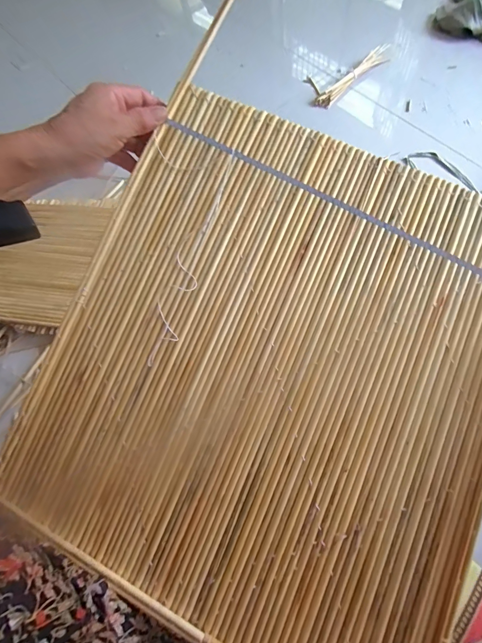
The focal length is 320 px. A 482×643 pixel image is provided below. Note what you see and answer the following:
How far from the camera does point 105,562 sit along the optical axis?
1.073 ft

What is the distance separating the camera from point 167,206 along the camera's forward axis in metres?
0.361

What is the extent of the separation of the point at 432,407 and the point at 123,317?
32.3cm

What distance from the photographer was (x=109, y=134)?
12.77 inches

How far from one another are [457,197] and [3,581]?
1.611 feet

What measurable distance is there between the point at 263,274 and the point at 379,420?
0.183m

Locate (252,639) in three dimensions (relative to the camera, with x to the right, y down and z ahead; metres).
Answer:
(0.014, 0.268, 0.282)

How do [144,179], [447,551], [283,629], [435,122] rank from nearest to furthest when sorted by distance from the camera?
[447,551] → [283,629] → [144,179] → [435,122]

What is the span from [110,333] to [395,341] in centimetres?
29.4

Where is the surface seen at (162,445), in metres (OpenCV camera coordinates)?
(-0.072, 0.119, 0.332)

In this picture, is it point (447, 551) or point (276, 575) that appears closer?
point (447, 551)

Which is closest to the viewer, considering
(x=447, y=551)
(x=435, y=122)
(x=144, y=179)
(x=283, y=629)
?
(x=447, y=551)

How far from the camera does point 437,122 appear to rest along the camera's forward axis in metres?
0.985

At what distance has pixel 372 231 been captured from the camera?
312mm

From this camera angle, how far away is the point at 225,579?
11.67 inches

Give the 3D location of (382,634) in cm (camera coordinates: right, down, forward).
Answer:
(11.9, 25.4, 25.4)

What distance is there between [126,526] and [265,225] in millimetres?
327

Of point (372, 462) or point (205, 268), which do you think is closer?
point (372, 462)

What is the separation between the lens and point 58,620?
0.820 ft

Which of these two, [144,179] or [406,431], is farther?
[144,179]

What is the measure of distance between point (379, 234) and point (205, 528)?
33.1cm

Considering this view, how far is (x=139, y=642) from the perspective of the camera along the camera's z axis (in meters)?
0.311

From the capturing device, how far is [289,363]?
1.027 feet
